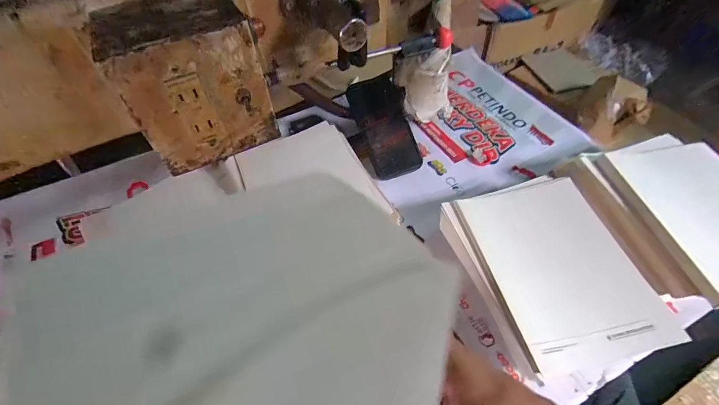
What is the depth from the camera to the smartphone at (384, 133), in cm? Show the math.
Edge pixels: (367, 80), (398, 177)
Physical size across the view ≈ 17.0 cm
Size in the image = √((398 - 367)² + (177 - 80)²) = 102 px
Focal length ≈ 360 px
Depth = focal length · physical size / size in the image = 360 · 17.0 / 102 = 60.0 cm
